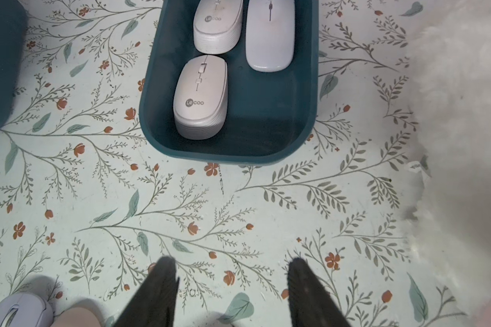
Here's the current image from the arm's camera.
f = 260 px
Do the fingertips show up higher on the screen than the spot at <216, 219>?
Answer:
No.
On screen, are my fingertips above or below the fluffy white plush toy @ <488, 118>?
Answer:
Below.
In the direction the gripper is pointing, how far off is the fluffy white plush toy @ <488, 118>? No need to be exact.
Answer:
Around 8 centimetres.
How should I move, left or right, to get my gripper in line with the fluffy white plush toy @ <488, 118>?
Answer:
Right.
